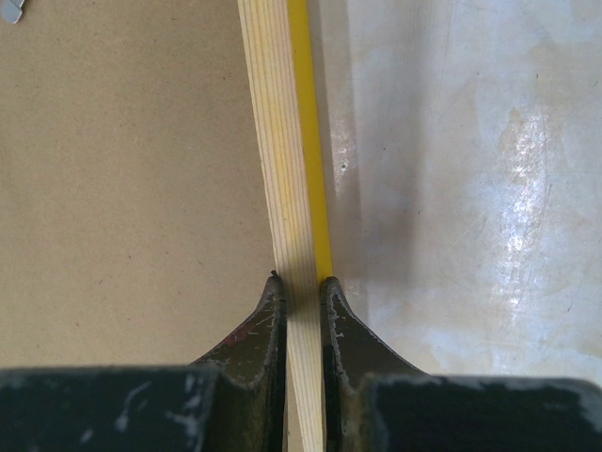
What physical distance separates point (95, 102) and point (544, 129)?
0.162m

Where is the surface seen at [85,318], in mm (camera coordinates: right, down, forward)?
(-106, 45, 203)

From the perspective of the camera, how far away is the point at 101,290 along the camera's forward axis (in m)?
0.194

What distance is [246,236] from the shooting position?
0.163 metres

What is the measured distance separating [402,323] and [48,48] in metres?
0.174

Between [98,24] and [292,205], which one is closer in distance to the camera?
[292,205]

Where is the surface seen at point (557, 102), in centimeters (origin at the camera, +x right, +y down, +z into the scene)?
(7.7, -3.7, 11.7)

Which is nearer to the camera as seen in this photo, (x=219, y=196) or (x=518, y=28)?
(x=518, y=28)

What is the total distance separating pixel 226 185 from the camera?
159 millimetres

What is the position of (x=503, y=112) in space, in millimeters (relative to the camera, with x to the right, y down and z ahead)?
(63, -35, 123)

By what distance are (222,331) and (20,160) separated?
116 mm

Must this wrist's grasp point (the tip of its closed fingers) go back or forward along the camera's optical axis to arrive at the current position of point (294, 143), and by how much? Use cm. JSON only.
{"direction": "back", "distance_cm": 2.4}

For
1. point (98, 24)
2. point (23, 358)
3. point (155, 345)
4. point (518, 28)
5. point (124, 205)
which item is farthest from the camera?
point (23, 358)

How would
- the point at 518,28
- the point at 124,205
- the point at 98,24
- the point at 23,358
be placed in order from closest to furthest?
the point at 518,28 → the point at 98,24 → the point at 124,205 → the point at 23,358

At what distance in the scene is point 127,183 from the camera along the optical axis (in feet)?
0.560

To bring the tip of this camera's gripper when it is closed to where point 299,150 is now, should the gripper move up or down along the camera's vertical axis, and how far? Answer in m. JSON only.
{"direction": "up", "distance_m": 0.045}

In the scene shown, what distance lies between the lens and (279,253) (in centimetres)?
13.3

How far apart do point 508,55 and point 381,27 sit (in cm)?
3.9

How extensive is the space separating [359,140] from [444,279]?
0.059m

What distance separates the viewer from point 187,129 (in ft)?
0.511

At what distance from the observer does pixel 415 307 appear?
0.153 metres

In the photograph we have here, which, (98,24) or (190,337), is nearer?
(98,24)

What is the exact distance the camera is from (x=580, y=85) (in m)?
0.114

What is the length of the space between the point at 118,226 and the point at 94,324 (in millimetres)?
58

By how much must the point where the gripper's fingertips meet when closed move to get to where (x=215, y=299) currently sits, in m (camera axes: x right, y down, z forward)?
(-0.040, 0.010, 0.029)

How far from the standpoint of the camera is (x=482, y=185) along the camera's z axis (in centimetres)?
13.2

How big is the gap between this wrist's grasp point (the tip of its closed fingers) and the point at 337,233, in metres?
0.022
